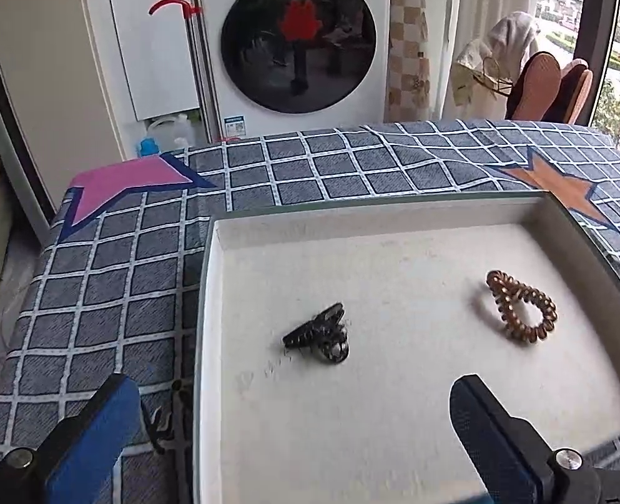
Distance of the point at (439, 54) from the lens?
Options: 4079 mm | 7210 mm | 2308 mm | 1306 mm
1306 mm
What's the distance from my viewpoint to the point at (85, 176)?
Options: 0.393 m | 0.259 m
0.393 m
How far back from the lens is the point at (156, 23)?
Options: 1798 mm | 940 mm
940 mm
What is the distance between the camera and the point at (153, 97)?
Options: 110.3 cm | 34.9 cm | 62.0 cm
110.3 cm
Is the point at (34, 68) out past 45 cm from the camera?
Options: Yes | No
Yes
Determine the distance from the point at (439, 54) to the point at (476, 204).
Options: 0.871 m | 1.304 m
1.304 m
